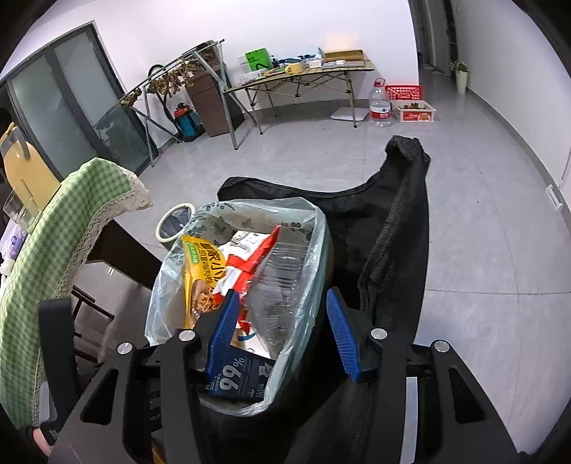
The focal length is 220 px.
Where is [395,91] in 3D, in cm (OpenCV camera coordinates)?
(94.9, -123.2, 139.4)

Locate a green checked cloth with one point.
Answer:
[53, 242]

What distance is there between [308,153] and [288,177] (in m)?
0.265

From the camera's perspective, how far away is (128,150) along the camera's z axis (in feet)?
6.598

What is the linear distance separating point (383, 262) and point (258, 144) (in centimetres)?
171.6

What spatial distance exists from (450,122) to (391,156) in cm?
185.3

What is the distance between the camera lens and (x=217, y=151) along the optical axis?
71.84 inches

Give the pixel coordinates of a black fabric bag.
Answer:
(389, 228)

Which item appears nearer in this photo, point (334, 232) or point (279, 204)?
point (279, 204)

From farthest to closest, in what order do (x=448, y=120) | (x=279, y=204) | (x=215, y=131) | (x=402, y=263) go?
(x=215, y=131), (x=448, y=120), (x=279, y=204), (x=402, y=263)

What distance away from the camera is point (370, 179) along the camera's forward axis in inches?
12.46

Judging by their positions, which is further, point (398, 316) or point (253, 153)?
point (253, 153)

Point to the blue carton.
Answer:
(239,378)

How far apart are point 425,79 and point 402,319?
11.730 feet

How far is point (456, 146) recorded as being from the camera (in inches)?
42.54

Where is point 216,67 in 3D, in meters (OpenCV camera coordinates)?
(-0.612, -1.525, 1.493)

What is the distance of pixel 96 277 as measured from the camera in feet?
4.218

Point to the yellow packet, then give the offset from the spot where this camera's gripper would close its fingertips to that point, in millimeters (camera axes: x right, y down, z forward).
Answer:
(201, 271), offset (-115, 12, 160)

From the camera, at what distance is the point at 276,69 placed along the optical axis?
1456mm

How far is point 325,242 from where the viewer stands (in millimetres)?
257

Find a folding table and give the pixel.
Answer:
(303, 76)

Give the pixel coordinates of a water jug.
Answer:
(380, 105)

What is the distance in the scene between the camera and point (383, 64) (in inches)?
50.47
